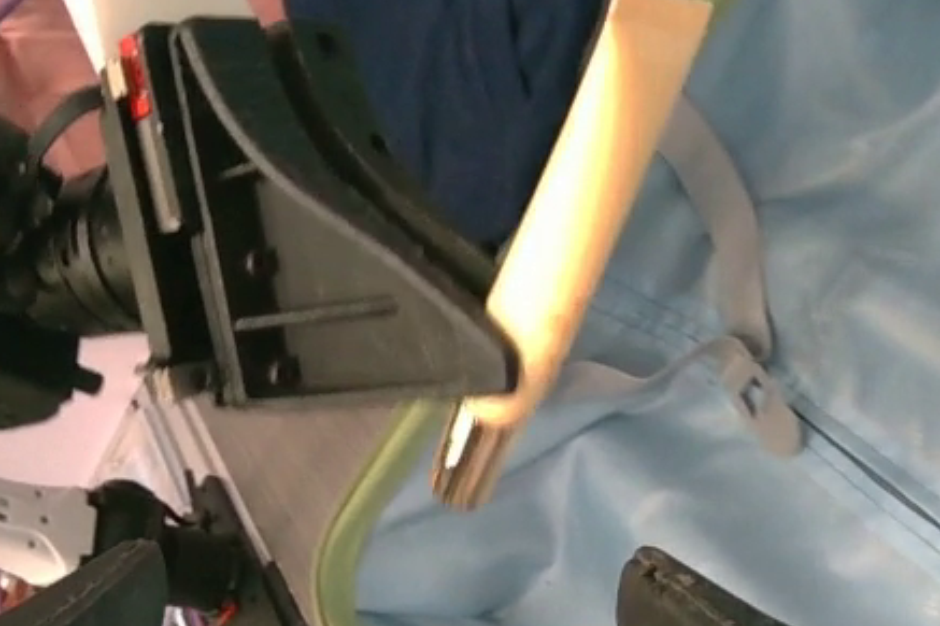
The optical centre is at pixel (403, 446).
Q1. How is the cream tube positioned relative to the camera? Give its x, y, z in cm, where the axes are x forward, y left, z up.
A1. (17.2, -4.6, 7.7)

